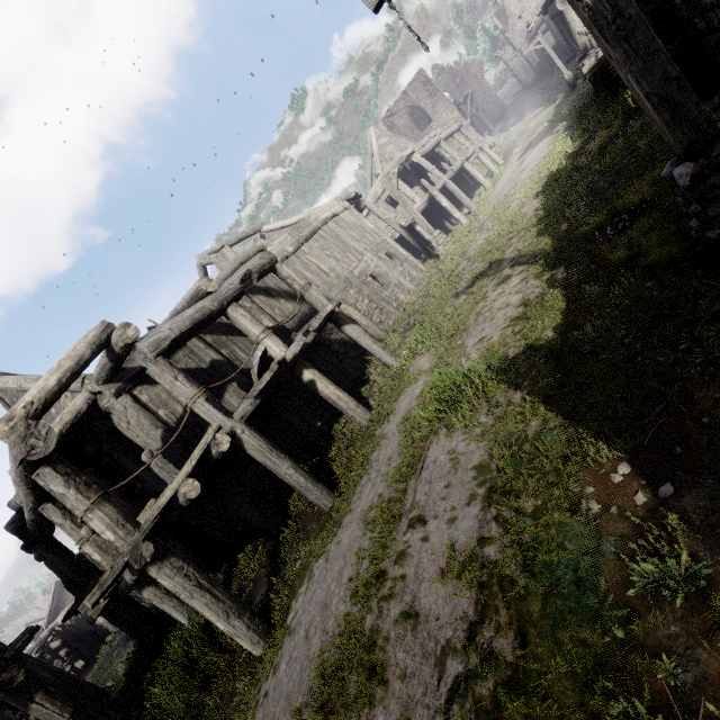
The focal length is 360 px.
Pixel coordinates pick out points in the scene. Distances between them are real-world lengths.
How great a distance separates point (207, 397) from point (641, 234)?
7.81 meters

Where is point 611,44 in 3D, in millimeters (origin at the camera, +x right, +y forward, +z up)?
(2286, 3273, 2869)

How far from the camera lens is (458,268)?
12.7 meters

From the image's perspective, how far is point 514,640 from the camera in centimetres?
277

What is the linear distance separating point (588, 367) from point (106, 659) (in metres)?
43.8

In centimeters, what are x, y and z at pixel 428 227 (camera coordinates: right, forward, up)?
(328, 1738, 638)

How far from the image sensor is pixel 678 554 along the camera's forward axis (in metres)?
2.52

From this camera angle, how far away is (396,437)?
6777 millimetres

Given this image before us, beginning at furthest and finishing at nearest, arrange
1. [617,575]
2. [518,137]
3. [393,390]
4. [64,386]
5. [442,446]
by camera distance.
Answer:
[518,137], [393,390], [64,386], [442,446], [617,575]

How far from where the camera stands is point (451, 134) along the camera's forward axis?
27.3 meters

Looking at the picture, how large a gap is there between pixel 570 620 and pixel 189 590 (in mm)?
5231

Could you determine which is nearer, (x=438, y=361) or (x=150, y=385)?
(x=438, y=361)

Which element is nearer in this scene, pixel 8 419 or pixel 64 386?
pixel 8 419

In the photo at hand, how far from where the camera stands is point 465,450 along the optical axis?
4844 millimetres

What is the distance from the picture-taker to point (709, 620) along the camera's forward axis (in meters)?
2.19

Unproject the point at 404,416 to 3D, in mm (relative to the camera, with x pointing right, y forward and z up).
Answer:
(861, 6977, -1101)

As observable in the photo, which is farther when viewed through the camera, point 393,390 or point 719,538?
point 393,390

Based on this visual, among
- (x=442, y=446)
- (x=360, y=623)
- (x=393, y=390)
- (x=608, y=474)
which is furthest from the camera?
(x=393, y=390)

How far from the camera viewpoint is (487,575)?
329 cm

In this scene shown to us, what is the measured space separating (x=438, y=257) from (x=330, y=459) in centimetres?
1449

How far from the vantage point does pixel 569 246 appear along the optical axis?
6.84 metres

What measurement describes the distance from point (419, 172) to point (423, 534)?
27.1m

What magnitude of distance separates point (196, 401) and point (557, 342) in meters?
6.25
